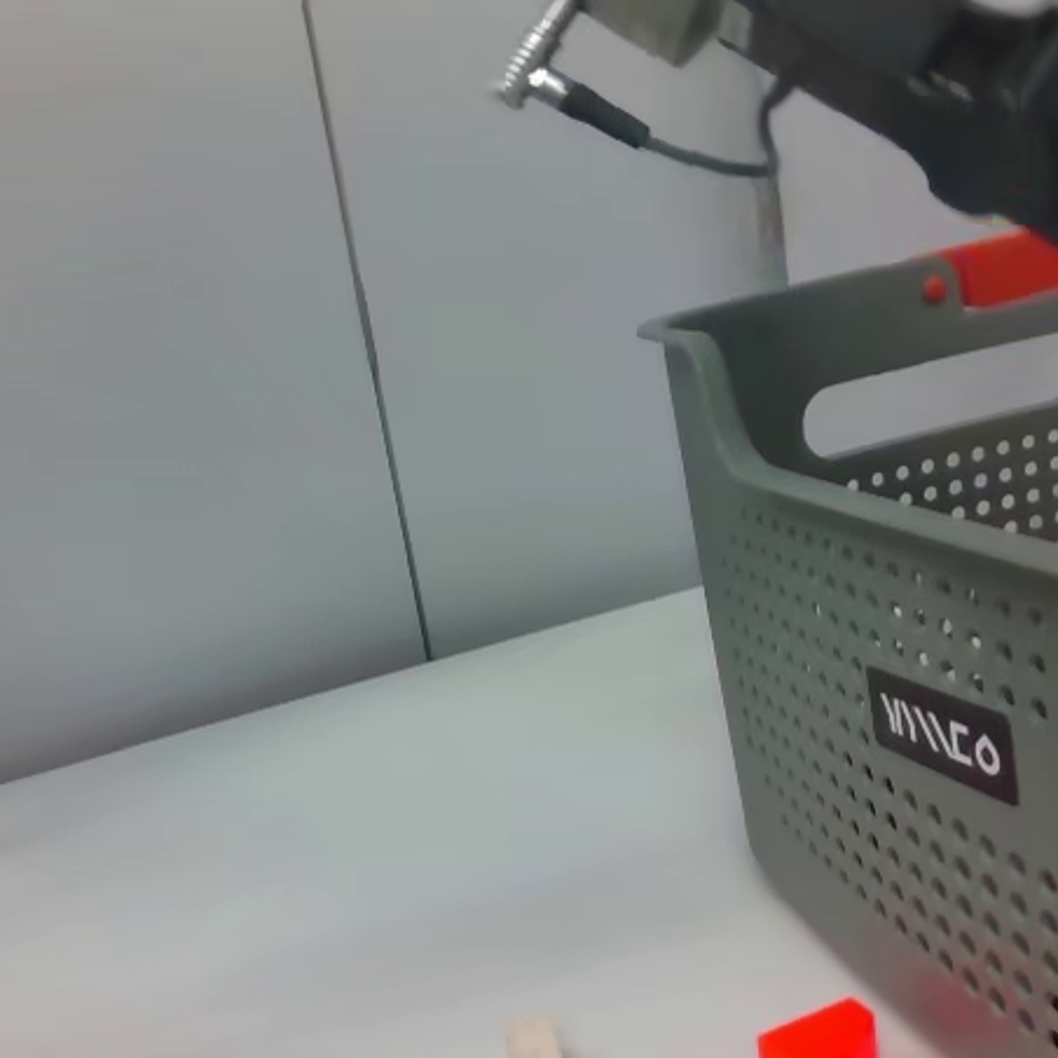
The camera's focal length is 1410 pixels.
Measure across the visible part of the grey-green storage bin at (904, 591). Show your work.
Physical size ≈ 24.5 cm
Opposite edges: (874, 272), (874, 984)
Apparent size = 984 - 272 = 712 px
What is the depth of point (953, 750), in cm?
33.9
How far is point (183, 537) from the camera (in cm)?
77.7
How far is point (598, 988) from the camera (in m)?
0.46
